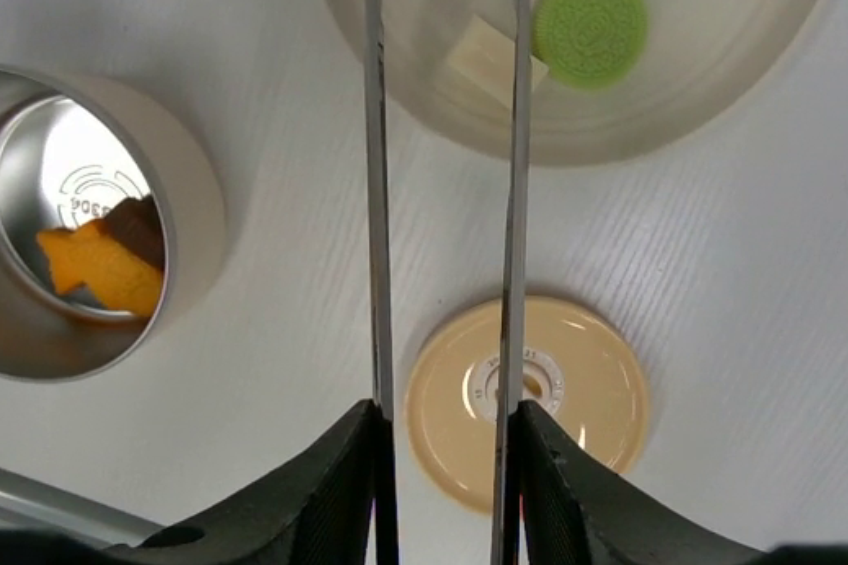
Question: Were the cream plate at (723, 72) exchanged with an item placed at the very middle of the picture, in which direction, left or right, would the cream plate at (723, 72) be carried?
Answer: left

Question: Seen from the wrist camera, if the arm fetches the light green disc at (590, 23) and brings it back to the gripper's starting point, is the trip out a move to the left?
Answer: no

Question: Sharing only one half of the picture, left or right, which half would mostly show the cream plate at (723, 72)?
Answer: right

